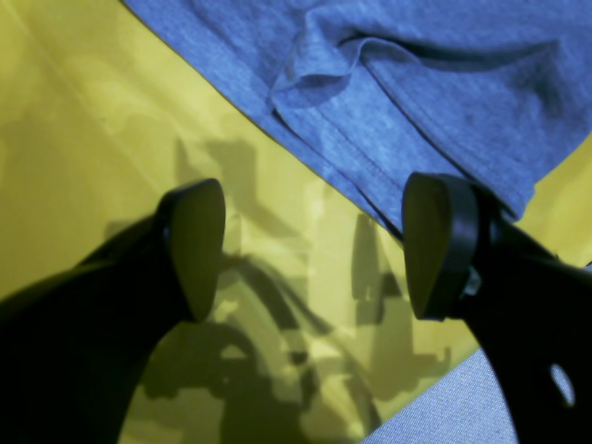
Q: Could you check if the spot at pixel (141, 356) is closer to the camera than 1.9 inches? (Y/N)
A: N
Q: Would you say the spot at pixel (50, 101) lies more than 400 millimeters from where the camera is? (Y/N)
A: N
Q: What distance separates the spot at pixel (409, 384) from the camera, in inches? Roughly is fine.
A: about 7 inches
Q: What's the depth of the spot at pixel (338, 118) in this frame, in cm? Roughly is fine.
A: about 15 centimeters
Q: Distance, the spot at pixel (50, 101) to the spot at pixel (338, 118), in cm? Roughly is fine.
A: about 13 centimeters
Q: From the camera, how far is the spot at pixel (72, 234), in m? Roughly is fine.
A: about 0.16 meters
